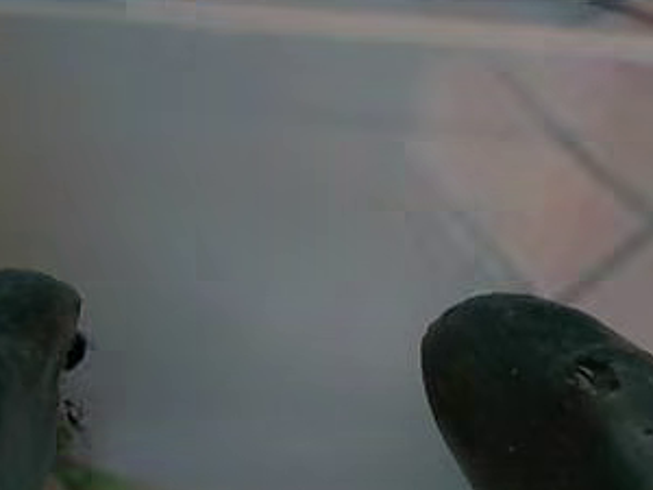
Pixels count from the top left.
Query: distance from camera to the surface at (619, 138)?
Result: 28.3 centimeters
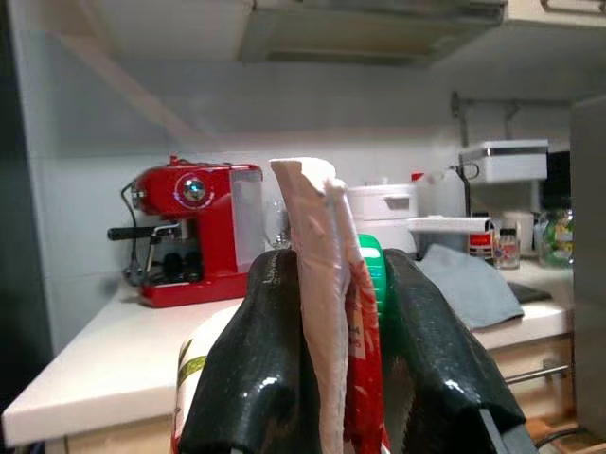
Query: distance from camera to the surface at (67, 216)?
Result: 88.4 centimeters
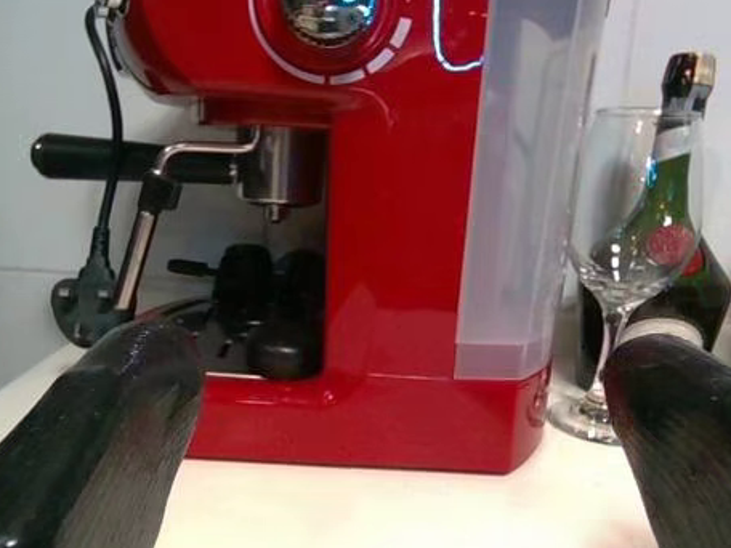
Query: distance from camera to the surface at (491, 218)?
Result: 32.0 centimeters
